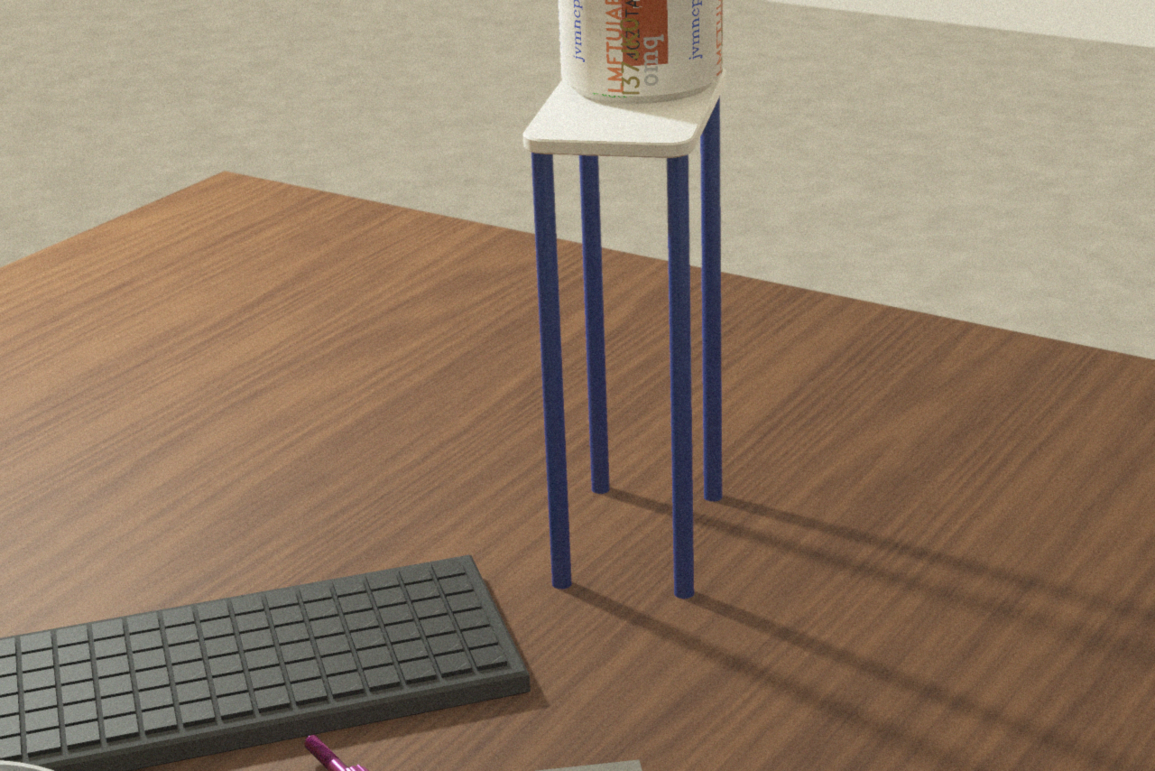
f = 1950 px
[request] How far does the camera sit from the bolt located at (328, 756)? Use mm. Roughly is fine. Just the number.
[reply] 953
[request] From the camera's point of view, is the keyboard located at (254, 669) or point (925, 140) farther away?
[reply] point (925, 140)
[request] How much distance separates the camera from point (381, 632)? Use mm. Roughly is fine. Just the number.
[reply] 1045
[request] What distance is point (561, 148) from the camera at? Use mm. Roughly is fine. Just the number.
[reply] 986
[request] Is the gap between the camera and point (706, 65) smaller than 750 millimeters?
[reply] no
